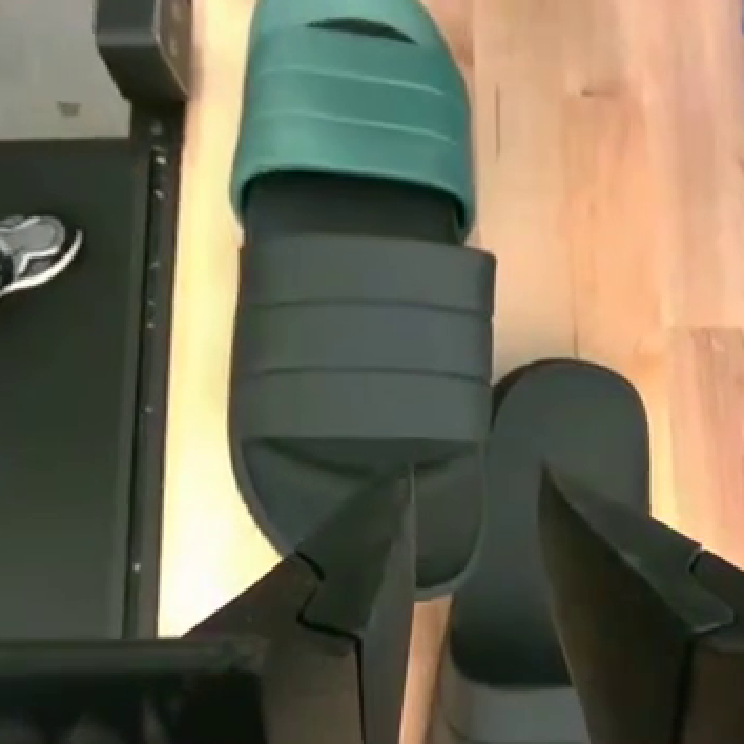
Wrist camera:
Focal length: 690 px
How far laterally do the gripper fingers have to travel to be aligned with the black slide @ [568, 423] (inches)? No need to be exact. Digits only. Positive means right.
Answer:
2
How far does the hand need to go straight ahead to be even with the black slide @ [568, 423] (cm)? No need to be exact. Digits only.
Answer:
17
